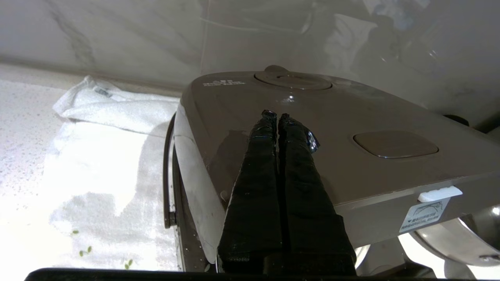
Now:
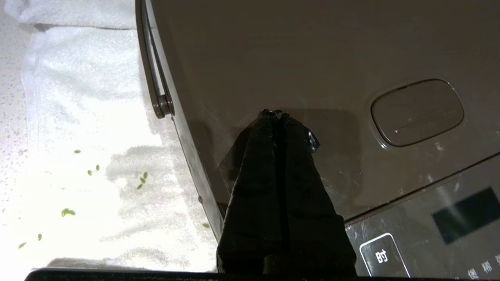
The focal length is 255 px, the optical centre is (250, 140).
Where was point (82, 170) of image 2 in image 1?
[75, 250]
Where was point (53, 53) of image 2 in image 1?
[79, 143]
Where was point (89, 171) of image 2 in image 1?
[81, 252]
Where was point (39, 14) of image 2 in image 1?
[78, 113]
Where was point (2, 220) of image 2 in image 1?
out of view
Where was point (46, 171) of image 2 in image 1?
[41, 247]
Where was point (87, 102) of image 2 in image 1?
[96, 188]
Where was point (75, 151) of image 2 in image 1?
[74, 231]
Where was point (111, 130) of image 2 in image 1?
[110, 216]
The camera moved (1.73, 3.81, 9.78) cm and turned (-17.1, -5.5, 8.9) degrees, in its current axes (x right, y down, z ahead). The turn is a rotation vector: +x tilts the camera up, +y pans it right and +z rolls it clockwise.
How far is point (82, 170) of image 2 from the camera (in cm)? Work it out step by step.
In image 1: (75, 250)
Lens distortion: small
Without the rotation = (75, 250) rotated by (17.1, 5.5, -8.9) degrees = (132, 185)
Shift in x = 132 - 82 = 50 px
Pixels from centre = 132 - 250 = -118 px
Depth = (focal length * move right - pixels from centre * move ahead) / shift = (255 * 1.73 - (-118) * 9.78) / 50 = (441.15 - (-1154.04)) / 50 = 1595.19 / 50 = 31.9 cm
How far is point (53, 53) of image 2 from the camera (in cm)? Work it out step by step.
In image 1: (79, 143)
Lens distortion: small
Without the rotation = (79, 143) rotated by (17.1, 5.5, -8.9) degrees = (105, 92)
Shift in x = 105 - 53 = 52 px
Pixels from centre = 105 - 250 = -145 px
Depth = (focal length * move right - pixels from centre * move ahead) / shift = (255 * 1.73 - (-145) * 9.78) / 52 = (441.15 - (-1418.1)) / 52 = 1859.25 / 52 = 35.8 cm
